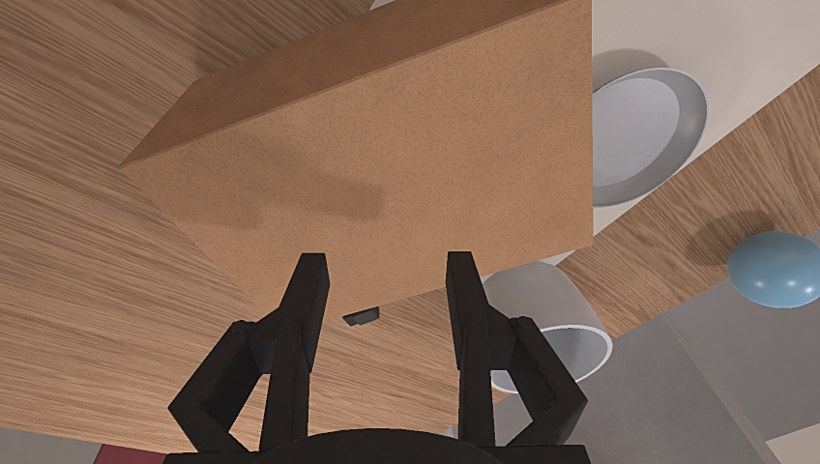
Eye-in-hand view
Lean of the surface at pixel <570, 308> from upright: 2°
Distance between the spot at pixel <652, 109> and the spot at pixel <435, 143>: 186 millimeters
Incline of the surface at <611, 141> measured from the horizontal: 0°
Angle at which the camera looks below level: 48°
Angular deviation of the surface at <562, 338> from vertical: 6°
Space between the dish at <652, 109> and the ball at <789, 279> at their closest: 128 millimeters
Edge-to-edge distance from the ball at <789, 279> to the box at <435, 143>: 220 millimeters
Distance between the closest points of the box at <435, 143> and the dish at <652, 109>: 5 millimeters
